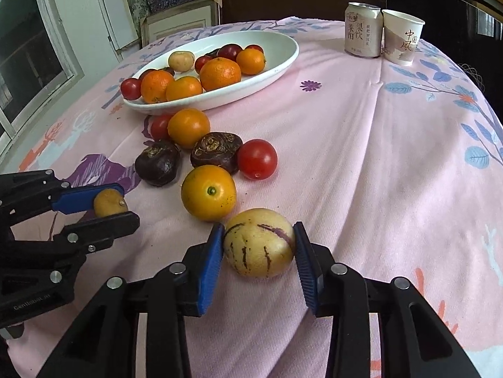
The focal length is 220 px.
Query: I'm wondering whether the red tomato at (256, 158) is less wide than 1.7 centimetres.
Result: no
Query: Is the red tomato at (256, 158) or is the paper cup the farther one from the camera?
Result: the paper cup
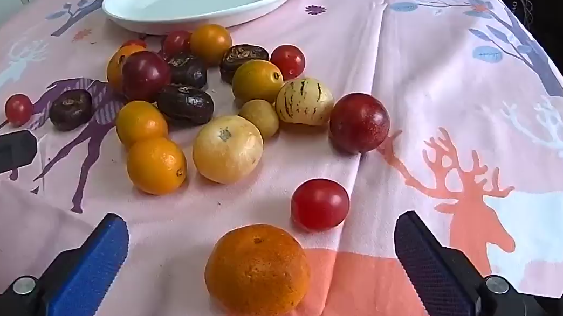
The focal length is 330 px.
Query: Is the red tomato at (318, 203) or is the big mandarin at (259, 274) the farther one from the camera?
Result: the red tomato
